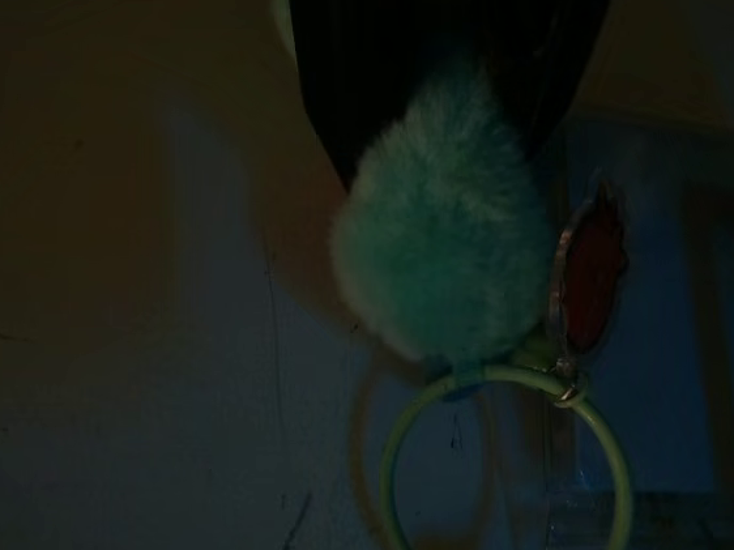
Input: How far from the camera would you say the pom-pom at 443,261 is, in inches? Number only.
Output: 3.0
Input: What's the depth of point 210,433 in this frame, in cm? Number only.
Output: 10.2
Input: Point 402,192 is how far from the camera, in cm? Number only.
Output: 7.7
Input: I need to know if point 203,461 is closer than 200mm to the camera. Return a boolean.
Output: True
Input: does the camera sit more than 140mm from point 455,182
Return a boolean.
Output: False
